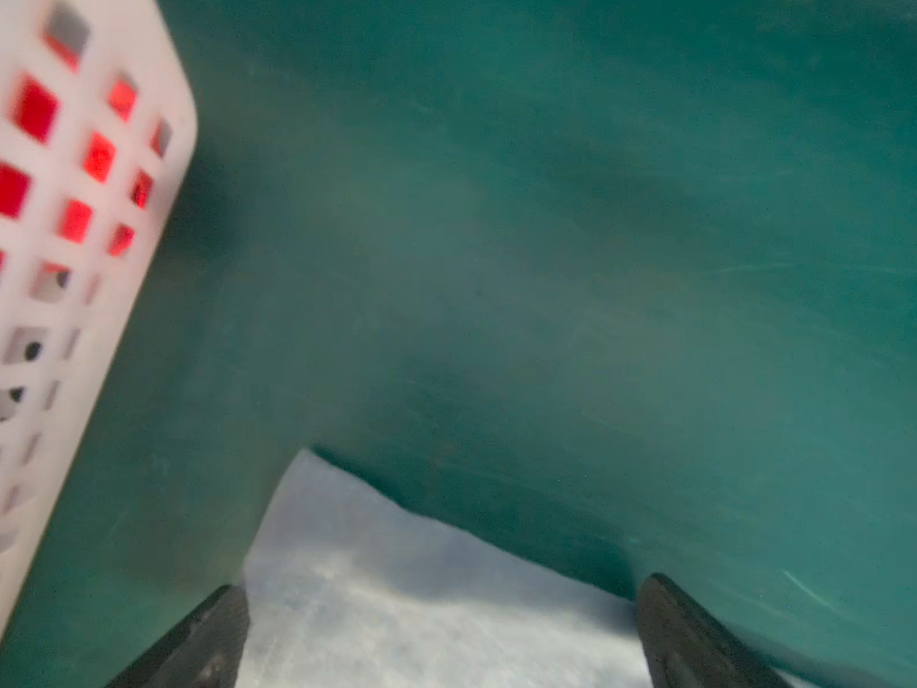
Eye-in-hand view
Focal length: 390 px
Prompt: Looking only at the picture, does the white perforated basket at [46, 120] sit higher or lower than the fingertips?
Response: higher

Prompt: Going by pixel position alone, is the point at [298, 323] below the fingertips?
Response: no

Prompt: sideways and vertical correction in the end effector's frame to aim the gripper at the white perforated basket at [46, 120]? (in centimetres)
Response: left by 6.2cm, then up by 9.2cm

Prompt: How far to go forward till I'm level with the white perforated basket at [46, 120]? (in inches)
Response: 0.4in

